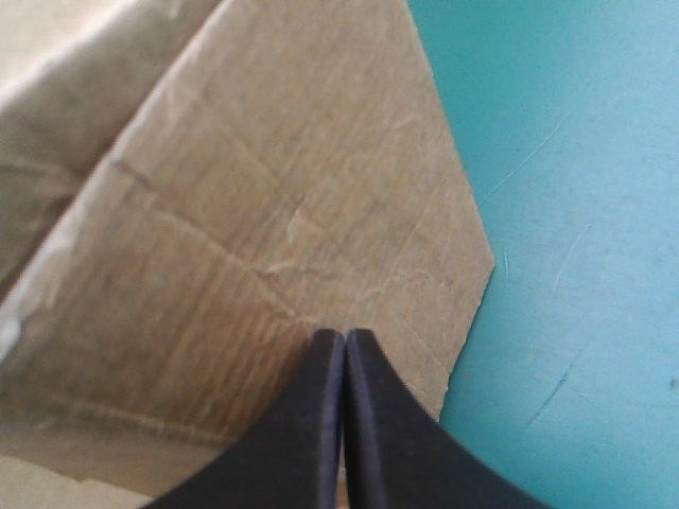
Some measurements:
Input: Give the depth of the spot at pixel <668, 270> relative to the camera.
Output: around 204 mm
Input: Check whether the distance from the camera to the spot at pixel <352, 77> is below 200 mm. Reply YES or NO.
Output: YES
Input: Is the spot at pixel <476, 160> nearer than 200 mm to the camera or not? Reply YES or NO.
Output: NO
Input: Given the spot at pixel <413, 151> and the spot at pixel <541, 244>, return the one closer to the camera.
Output: the spot at pixel <413, 151>
Input: how far away is the spot at pixel <152, 314> from the camera in this shot
Output: around 81 mm
Input: What's the depth to the spot at pixel <172, 428>?
Output: around 92 mm
